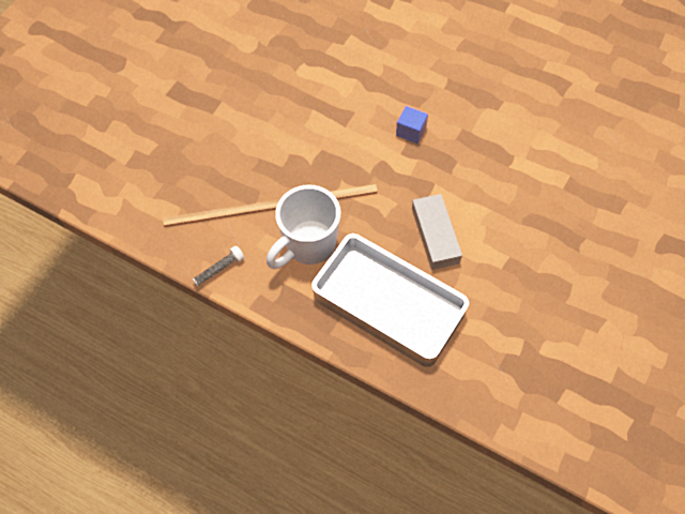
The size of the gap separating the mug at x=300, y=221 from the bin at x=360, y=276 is 0.3 inches.
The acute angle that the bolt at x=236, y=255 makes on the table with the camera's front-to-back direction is 53 deg.
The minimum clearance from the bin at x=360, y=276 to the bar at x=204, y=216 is 2.6 inches.
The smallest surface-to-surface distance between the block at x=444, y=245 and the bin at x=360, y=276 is 0.8 inches.
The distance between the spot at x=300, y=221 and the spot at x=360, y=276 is 4.0 inches.
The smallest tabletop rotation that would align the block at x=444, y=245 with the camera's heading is 12 deg.
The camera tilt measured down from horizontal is 63 deg.
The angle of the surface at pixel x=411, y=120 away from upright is 89 deg.
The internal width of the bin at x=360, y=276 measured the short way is 3.1 inches.
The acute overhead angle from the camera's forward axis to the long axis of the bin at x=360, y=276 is 55 deg.
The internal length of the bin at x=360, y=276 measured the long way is 6.0 inches.
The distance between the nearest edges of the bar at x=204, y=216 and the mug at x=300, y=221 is 0.9 inches.
